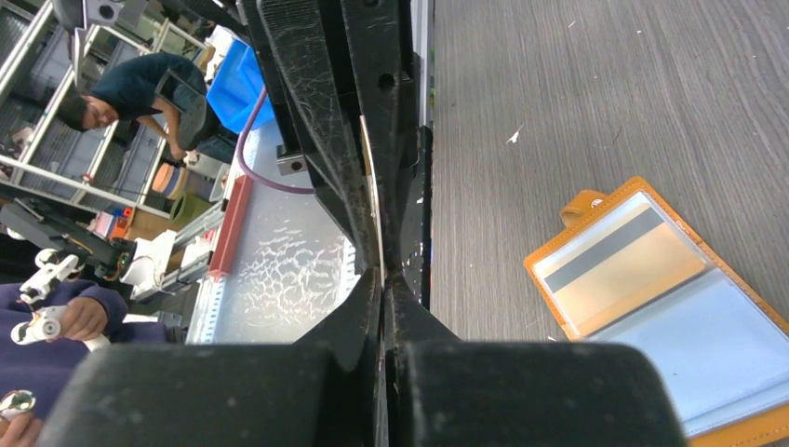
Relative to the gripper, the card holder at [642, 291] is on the right.
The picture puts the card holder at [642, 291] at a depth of 25 cm.
